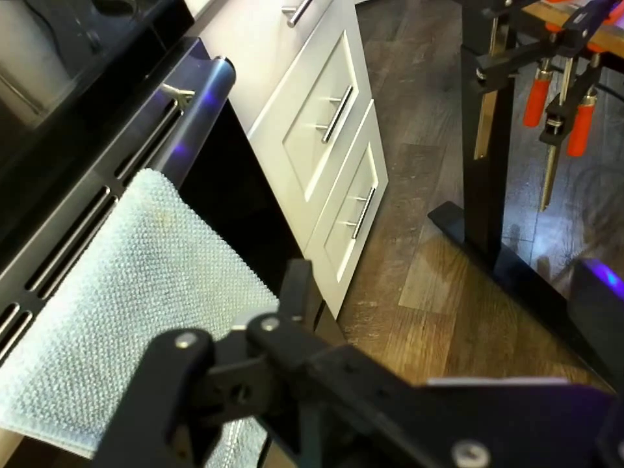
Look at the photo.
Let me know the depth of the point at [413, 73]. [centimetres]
169.4 cm
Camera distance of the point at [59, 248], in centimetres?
41.0 cm
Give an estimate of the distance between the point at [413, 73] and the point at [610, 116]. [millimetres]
671 mm
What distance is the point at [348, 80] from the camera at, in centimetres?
93.4 cm
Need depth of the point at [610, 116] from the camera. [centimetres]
132.7 cm
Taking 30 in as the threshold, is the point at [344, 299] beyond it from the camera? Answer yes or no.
yes
